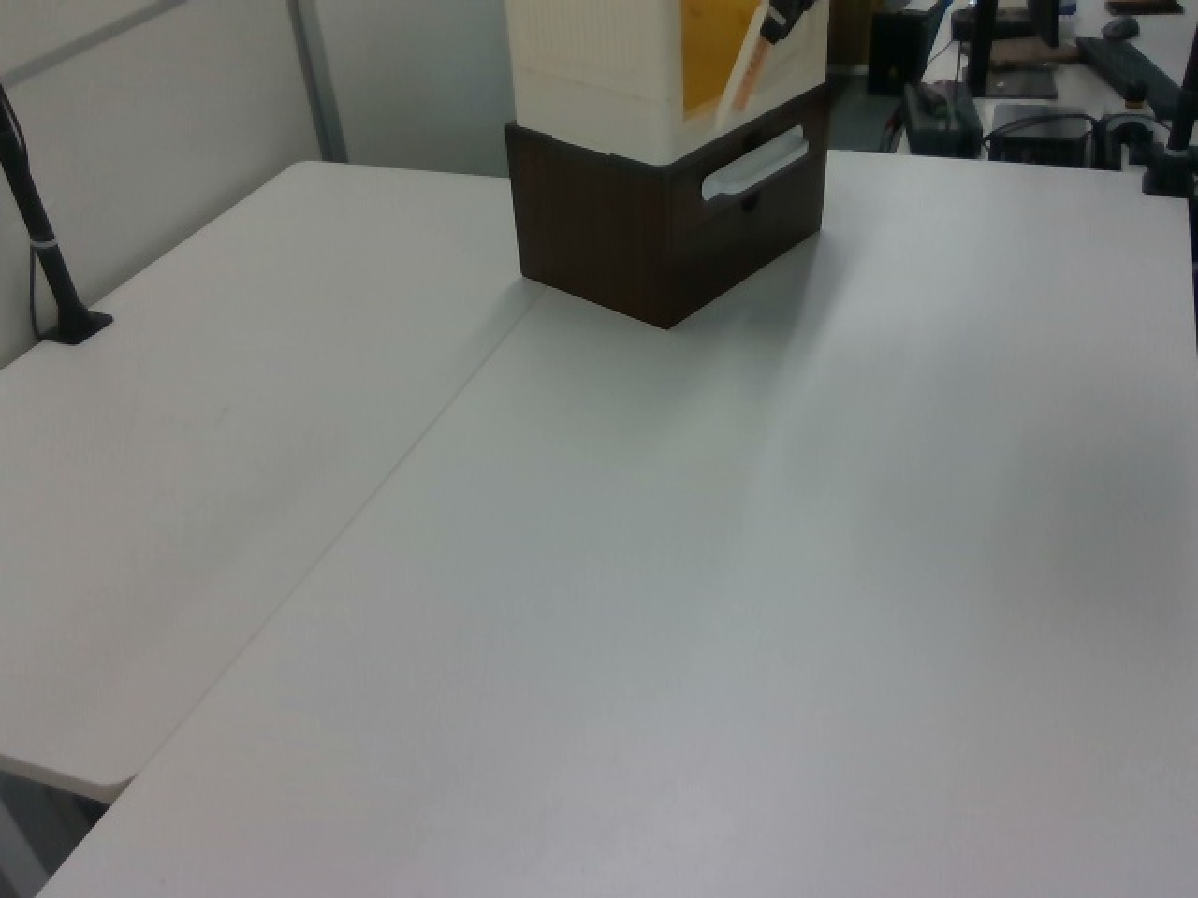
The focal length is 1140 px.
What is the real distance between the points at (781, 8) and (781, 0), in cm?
0.7
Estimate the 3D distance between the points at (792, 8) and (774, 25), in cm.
4.8
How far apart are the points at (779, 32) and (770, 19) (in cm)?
1.8
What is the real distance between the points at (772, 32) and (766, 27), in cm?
0.8
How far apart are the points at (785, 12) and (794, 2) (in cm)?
2.1
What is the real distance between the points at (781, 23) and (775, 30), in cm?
1.0
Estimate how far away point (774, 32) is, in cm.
118.8
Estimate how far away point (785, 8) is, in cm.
114.8
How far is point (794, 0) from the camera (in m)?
1.120
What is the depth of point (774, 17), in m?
1.179
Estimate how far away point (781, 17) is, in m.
1.174
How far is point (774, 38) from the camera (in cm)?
119.7
